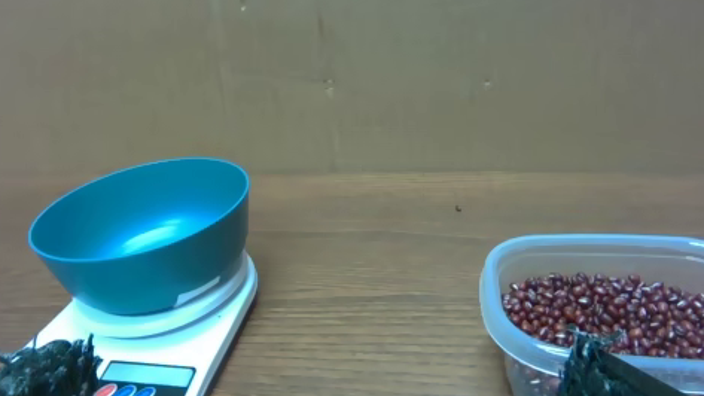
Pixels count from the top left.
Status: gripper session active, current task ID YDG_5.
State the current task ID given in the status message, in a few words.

The task ID is YDG_5.

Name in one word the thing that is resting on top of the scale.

Bowl

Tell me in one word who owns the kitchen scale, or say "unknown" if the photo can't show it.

Unknown

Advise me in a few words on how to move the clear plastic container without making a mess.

Keep it level and move slowly.

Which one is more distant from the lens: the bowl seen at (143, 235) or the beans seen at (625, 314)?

The bowl is further.

